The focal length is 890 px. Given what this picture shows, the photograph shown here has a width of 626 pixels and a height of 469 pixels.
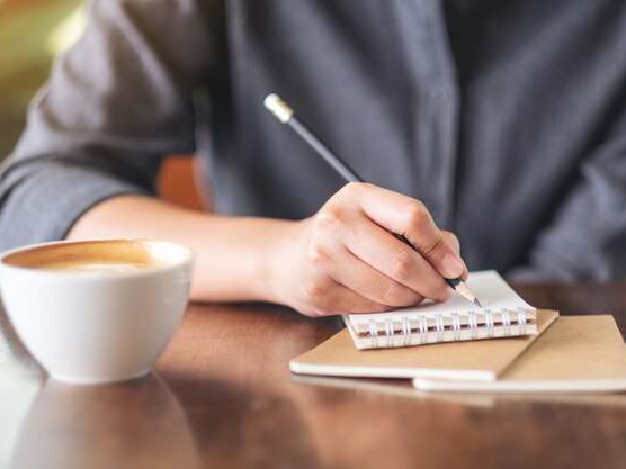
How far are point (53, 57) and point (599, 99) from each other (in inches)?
69.3

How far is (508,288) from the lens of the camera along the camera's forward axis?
2.61ft

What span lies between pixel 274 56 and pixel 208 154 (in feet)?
0.67

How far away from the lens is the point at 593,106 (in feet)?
4.22

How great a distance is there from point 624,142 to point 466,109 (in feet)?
0.82

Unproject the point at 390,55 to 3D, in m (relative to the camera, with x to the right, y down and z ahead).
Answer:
(0.11, -0.25, 1.25)

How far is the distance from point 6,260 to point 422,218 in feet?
1.02

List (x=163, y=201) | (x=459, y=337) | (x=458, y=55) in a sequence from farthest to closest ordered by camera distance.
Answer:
(x=458, y=55) → (x=163, y=201) → (x=459, y=337)

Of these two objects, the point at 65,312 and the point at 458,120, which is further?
the point at 458,120

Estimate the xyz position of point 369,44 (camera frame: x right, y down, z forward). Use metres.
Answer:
(0.08, -0.27, 1.25)

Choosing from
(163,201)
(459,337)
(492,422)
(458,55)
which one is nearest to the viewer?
(492,422)

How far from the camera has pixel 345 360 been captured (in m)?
0.65

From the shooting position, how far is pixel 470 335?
68 centimetres

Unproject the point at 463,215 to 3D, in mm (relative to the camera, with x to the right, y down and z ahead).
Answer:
(217, -28, 1284)

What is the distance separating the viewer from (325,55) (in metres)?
1.25

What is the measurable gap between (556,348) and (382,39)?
2.24ft

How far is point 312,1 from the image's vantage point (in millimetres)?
1235

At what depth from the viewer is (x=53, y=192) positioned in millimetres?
1018

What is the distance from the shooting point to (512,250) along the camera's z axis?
1.32m

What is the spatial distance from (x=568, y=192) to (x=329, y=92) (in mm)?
395

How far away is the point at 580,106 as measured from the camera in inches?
50.6

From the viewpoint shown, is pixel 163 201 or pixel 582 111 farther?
pixel 582 111

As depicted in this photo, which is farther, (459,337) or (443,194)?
(443,194)
